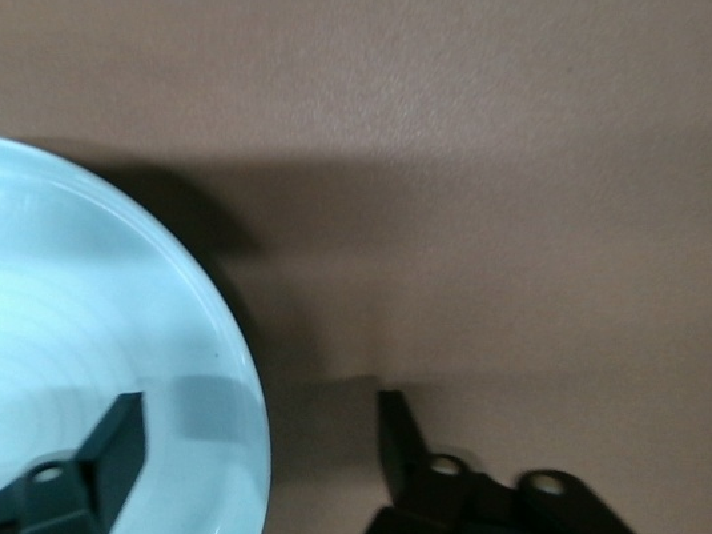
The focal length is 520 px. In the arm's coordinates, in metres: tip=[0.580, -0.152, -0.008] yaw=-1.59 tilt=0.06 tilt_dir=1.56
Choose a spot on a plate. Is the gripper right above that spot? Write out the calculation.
Plate: pixel (29, 297)
Spot straight below the gripper: (260, 410)
Gap right in the picture ≈ -0.076 m
Gap up in the picture ≈ 0.036 m
Picture right, in the arm's axes = (cos(yaw), sin(yaw)) = (cos(-1.59), sin(-1.59)) = (-0.019, -1.000)
Picture up, in the arm's axes = (-sin(yaw), cos(yaw)) = (1.000, -0.019)
Move = gap right × picture right + gap up × picture up = -0.076 × (-0.019, -1.000) + 0.036 × (1.000, -0.019) = (0.037, 0.075) m
Target = tip + move = (0.580, -0.152) + (0.037, 0.075) = (0.617, -0.077) m
Distance to move = √(0.037² + 0.075²) = 0.084 m
Lined up (within 0.02 m)? 0.084 ≥ 0.02, so no
